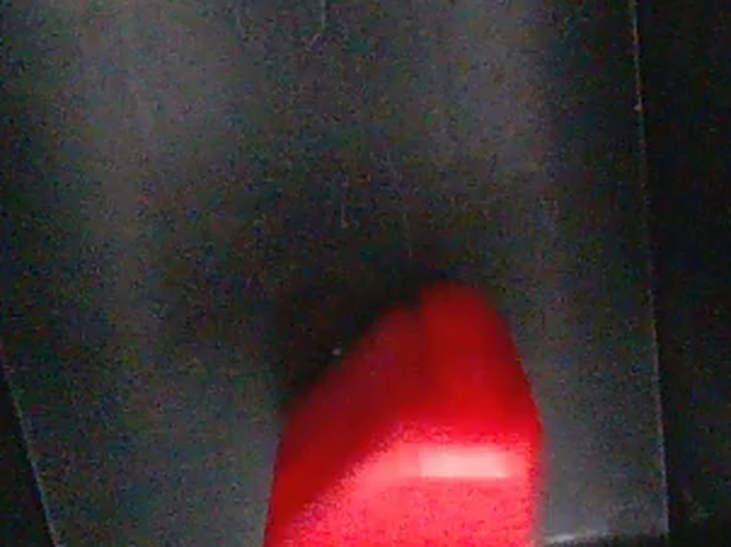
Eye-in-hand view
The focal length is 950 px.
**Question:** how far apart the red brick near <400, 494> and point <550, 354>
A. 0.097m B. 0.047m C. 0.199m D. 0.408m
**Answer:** B

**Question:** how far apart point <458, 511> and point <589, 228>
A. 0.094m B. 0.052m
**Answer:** B

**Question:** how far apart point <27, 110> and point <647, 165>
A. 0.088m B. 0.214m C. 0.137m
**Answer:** A

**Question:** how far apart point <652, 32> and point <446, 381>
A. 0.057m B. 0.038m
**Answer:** A

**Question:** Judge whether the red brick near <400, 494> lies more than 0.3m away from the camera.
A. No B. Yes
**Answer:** A

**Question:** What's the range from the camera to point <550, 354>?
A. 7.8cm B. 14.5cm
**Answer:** B

